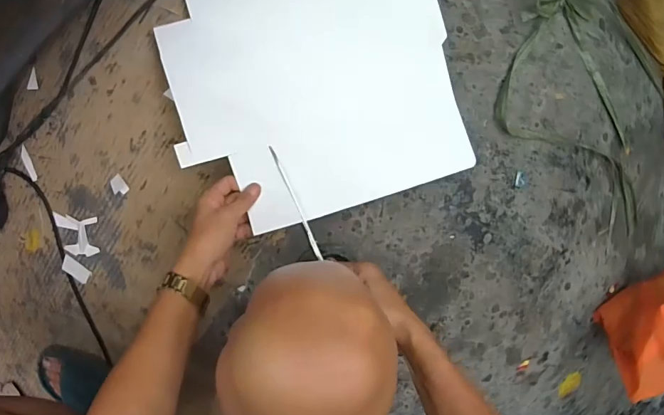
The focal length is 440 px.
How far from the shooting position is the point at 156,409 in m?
0.331

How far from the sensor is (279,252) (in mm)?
622

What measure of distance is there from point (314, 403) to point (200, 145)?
34.3 centimetres

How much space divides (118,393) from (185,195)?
1.010 feet

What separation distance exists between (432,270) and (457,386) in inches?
11.12

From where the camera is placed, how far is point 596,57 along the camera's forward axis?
0.654 metres

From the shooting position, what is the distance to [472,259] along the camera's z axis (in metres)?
0.707

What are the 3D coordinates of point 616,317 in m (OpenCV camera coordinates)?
(0.631, 0.234, 0.776)

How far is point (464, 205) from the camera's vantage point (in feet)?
2.217

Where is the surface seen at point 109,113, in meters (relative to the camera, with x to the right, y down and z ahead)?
(-0.292, -0.126, 0.516)

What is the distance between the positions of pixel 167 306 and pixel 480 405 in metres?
0.340

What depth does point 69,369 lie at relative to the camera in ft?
1.798

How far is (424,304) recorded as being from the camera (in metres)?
0.711

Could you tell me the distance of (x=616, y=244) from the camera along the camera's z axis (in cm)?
78.1

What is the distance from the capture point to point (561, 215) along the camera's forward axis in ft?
2.409

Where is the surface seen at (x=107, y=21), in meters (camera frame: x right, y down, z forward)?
(-0.283, -0.247, 0.478)
